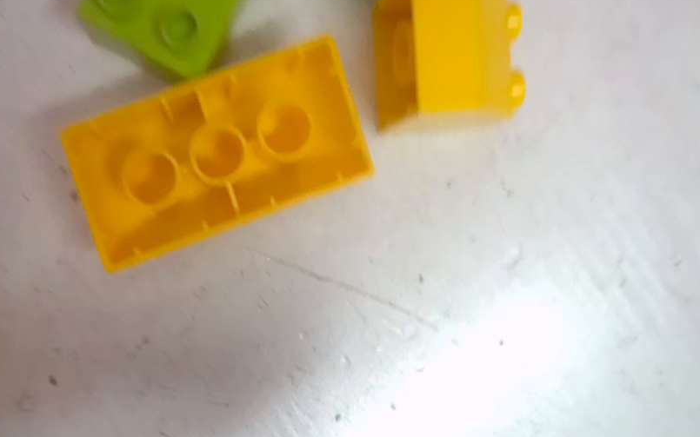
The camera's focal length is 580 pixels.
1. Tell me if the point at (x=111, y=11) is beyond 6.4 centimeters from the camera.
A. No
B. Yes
B. Yes
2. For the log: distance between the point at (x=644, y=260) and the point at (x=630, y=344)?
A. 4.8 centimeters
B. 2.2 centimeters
B. 2.2 centimeters
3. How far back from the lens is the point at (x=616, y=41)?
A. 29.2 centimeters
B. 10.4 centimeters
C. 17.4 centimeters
C. 17.4 centimeters
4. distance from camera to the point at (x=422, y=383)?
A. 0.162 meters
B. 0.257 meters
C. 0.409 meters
A. 0.162 meters
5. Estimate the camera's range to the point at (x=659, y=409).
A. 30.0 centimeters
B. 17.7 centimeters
B. 17.7 centimeters
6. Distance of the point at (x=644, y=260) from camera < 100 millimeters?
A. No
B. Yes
A. No
